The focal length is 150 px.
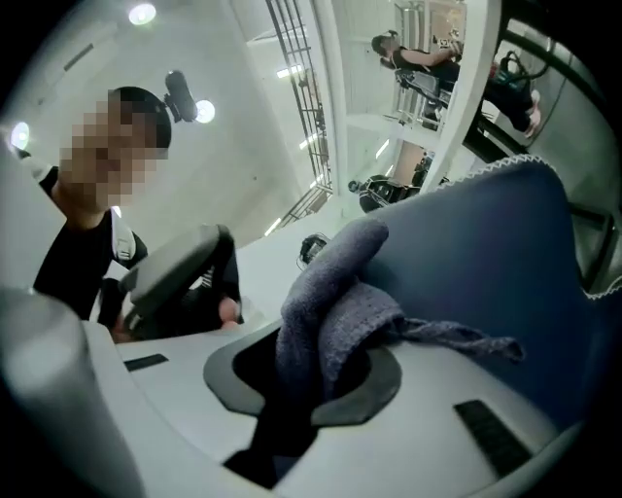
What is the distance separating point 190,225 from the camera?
427.7 centimetres

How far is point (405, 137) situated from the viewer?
73.32 inches

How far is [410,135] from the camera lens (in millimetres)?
1780

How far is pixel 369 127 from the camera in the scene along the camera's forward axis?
214.7cm

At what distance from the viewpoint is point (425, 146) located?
1.741 m

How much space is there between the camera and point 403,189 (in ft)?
5.150

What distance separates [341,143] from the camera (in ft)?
9.411

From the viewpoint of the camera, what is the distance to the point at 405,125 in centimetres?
172.0
